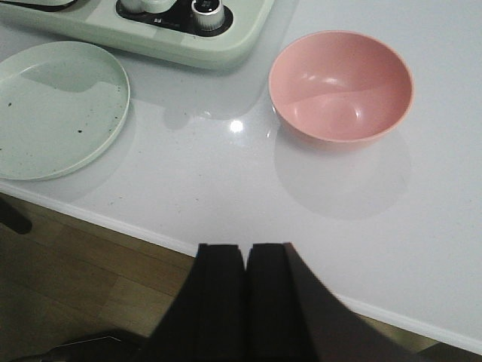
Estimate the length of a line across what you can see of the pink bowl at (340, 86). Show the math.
Physical size ≈ 13.5 cm
Edge pixels: (269, 87), (412, 87)
Size in pixels = 412 − 269 = 143 px
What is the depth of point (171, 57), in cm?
40.9
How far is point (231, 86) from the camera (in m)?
0.432
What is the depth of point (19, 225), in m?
1.190
